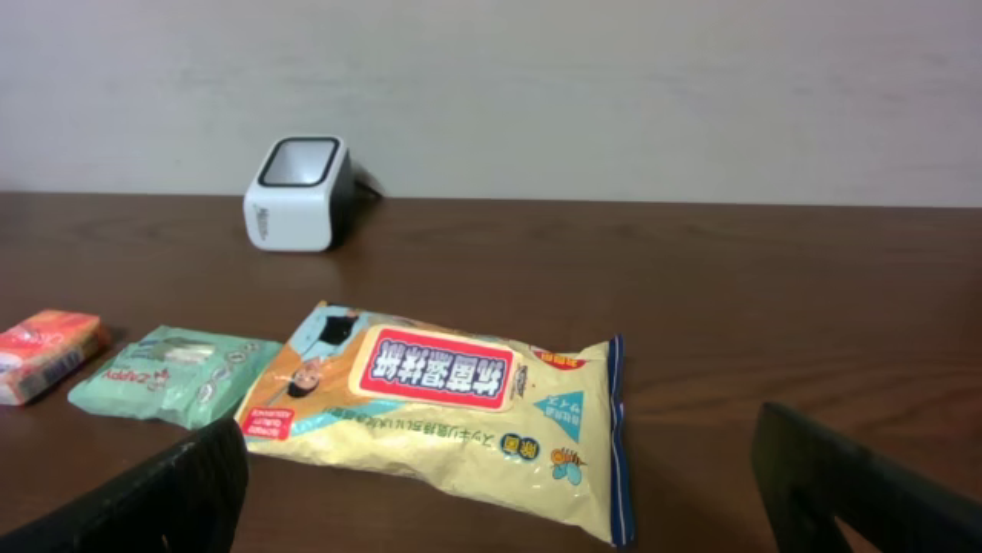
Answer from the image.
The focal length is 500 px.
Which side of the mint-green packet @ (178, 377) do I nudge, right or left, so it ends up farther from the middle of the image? right
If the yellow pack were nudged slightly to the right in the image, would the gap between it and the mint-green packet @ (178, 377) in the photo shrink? no
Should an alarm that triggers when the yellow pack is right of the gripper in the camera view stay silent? yes
